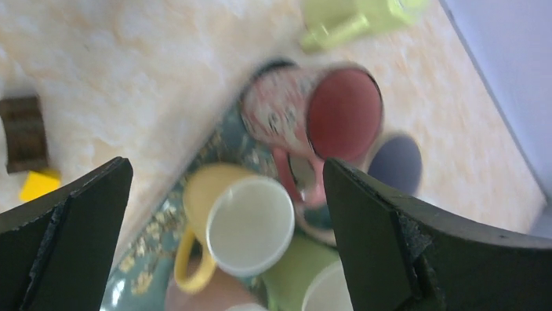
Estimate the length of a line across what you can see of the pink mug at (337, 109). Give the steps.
Actual size ≈ 12.4 cm
Edges: (272, 153), (376, 84)
Size in the image = sqrt((376 - 272)^2 + (153 - 84)^2) = 125 px
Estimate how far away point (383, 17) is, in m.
0.32
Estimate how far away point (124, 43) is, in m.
0.32
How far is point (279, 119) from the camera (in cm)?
30.0
